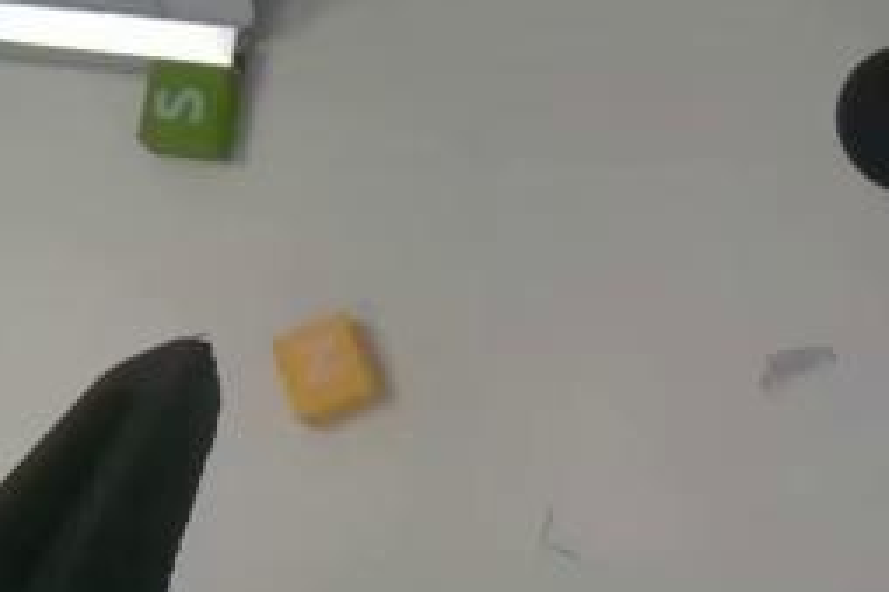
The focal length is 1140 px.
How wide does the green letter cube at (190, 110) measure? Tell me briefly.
Something like 0.033 meters.
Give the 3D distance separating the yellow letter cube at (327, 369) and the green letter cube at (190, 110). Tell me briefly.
My estimate is 0.108 meters.
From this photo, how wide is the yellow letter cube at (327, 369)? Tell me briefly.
0.031 meters
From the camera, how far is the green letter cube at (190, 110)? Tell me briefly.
About 0.407 meters from the camera.
